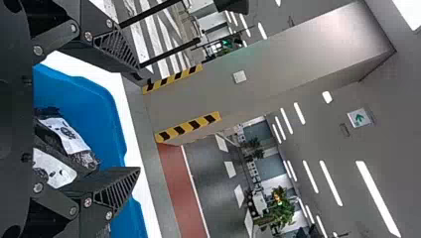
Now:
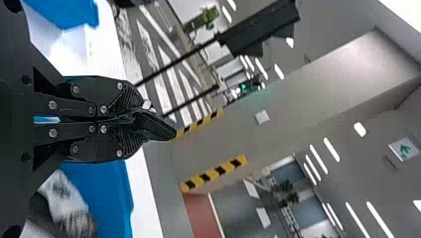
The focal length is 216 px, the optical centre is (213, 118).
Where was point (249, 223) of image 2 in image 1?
[217, 173]
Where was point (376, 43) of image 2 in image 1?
[358, 14]
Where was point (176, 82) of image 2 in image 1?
[154, 31]
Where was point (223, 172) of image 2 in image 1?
[198, 126]
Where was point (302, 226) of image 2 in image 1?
[263, 178]
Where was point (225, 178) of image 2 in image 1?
[199, 131]
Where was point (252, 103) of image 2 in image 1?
[232, 62]
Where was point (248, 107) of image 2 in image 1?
[227, 65]
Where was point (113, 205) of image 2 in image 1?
[110, 147]
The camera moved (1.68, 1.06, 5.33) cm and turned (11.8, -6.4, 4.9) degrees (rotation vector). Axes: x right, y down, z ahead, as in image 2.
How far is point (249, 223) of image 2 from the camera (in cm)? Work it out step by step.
Same point in image 1: (217, 173)
Lens distortion: small
Corrected for the turn = (217, 173) rotated by (-11.8, 6.4, -4.9) degrees = (250, 223)
Parallax in x = 250 − 249 = 1 px, too small to triangulate
Depth ≈ 476.5 cm
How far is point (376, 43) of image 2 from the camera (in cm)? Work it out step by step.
Same point in image 1: (358, 14)
Lens distortion: small
Corrected for the turn = (358, 14) rotated by (-11.8, 6.4, -4.9) degrees = (374, 46)
Parallax in y = 46 − 43 = 3 px, too small to triangulate
Depth ≈ 223.8 cm
